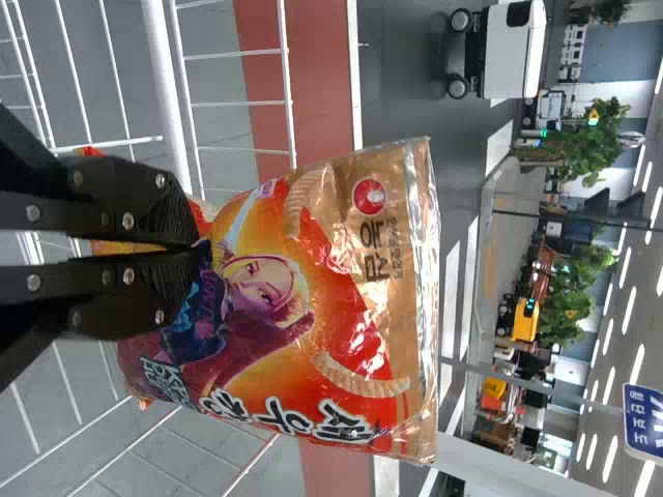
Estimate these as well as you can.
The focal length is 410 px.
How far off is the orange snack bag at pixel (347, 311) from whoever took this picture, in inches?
About 6.4 in
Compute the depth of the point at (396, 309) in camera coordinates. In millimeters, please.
About 166 mm
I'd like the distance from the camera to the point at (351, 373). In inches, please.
About 6.6 in
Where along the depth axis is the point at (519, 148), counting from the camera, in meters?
About 6.771 m
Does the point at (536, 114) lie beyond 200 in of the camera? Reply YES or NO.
YES
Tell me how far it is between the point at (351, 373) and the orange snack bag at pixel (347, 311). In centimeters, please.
About 2.8 cm
